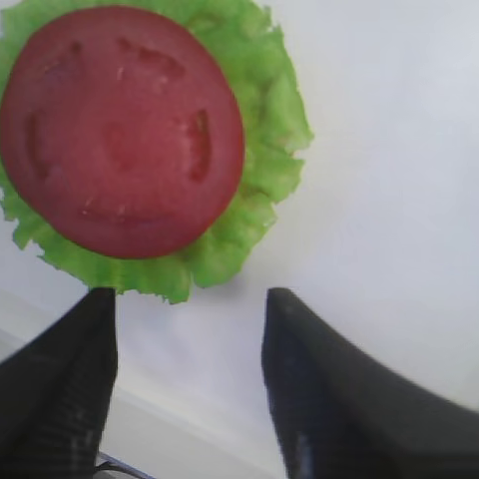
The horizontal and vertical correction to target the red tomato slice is 22mm to the left and 38mm up.
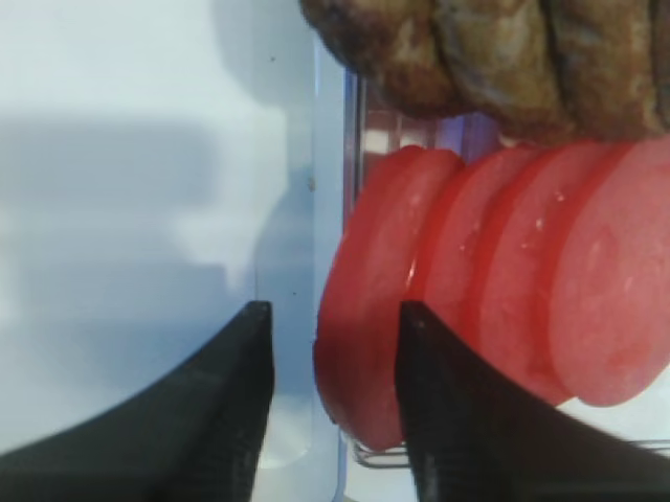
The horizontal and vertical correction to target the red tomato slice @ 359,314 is 5mm to the right and 12mm up.
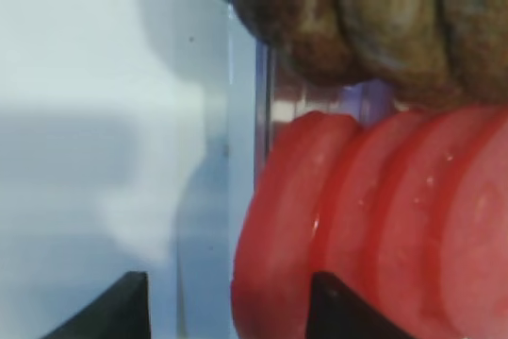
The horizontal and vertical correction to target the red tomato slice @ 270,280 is 10mm to the right and 11mm up.
